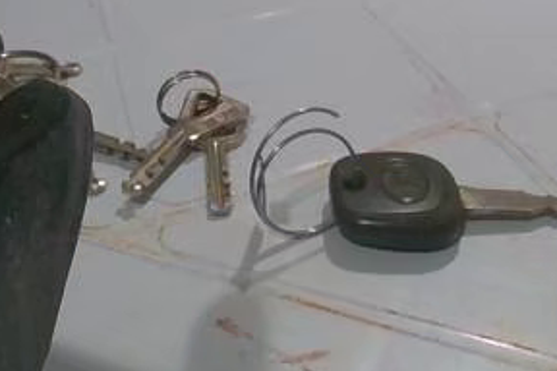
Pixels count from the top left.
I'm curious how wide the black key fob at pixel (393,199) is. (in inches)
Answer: ~1.3 inches
